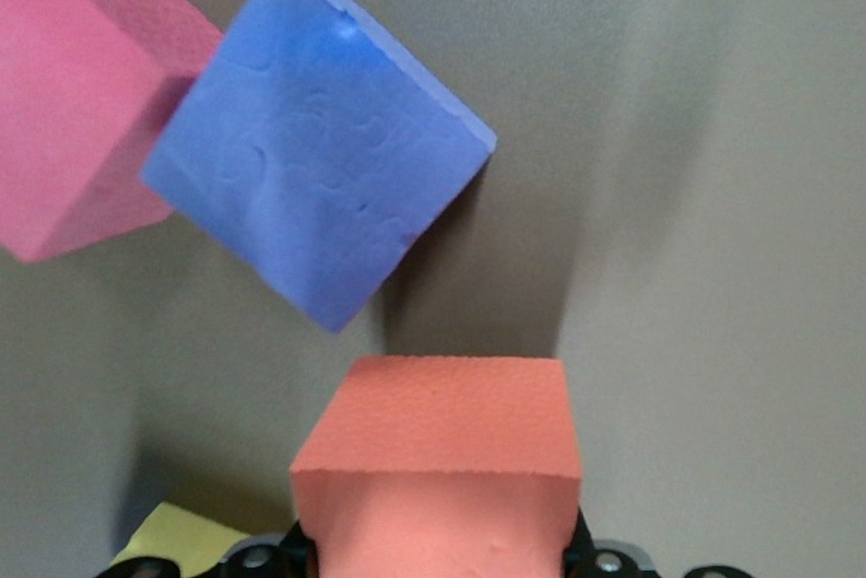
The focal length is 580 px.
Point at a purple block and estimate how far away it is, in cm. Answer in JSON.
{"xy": [308, 142], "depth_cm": 12.8}
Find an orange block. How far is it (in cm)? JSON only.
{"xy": [436, 520], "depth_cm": 11.7}
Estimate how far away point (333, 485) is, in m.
0.115
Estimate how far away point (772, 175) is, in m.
0.185
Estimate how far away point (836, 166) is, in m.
0.184
